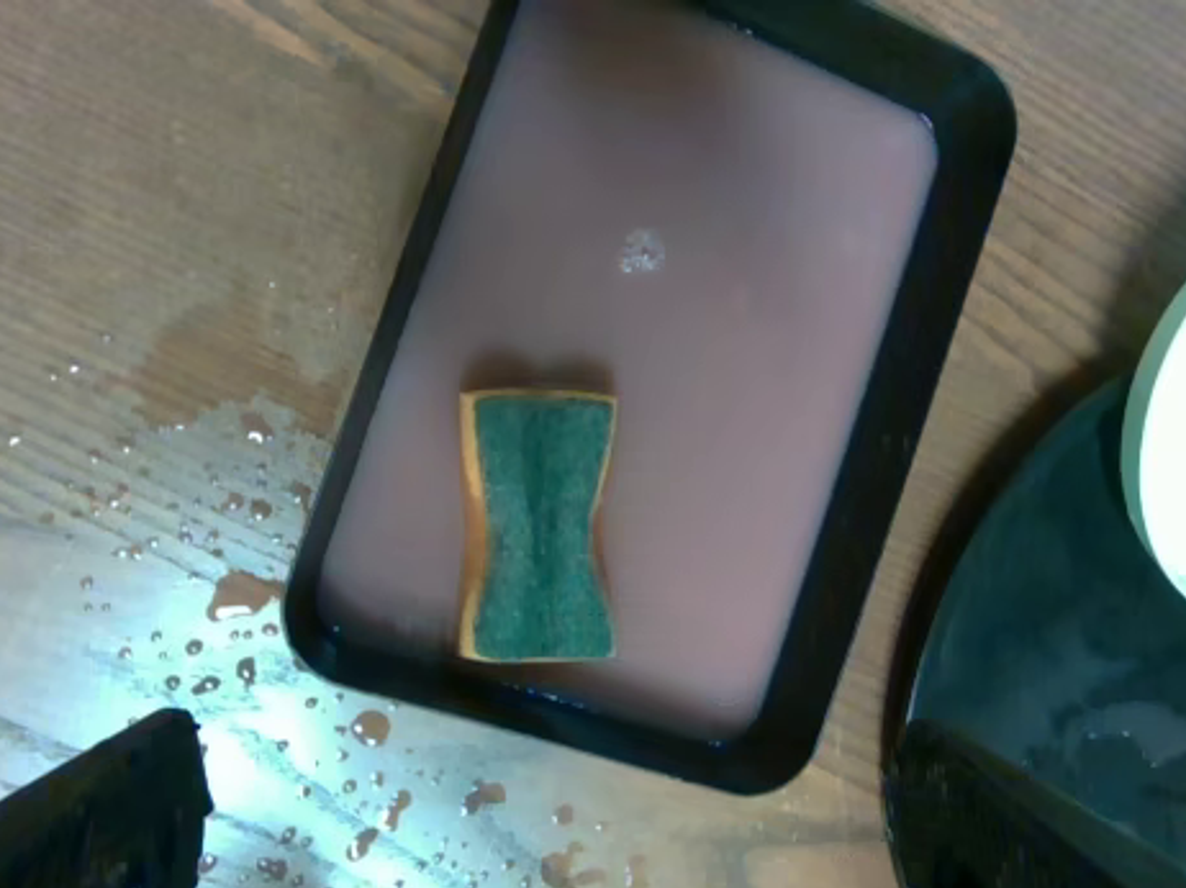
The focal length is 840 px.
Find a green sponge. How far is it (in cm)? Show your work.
Location: (537, 435)
Edges: (537, 391), (537, 658)
Size in pixels = 658 − 391 = 267 px
Real size ≈ 9.0 cm
Distance from the camera = focal length × real size / size in pixels = 840 × 9.0 / 267 = 28.3 cm
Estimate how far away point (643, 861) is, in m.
0.323
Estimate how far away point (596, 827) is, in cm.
31.8
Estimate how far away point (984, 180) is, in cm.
31.2
